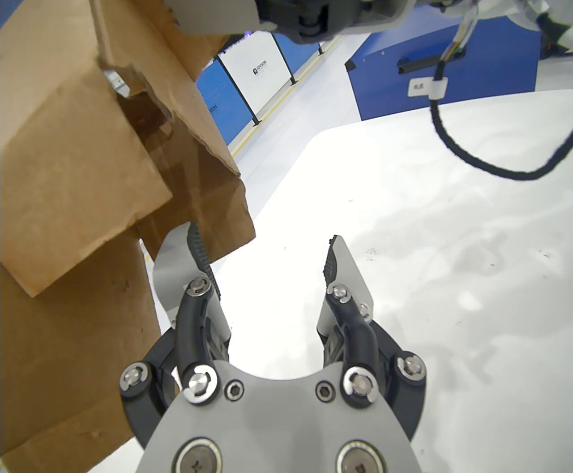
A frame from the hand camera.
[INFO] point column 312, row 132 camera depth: 232.6 centimetres
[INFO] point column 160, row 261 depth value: 8.9 centimetres
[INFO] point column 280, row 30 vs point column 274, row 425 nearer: Point column 274, row 425
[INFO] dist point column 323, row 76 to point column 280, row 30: 417.6 centimetres
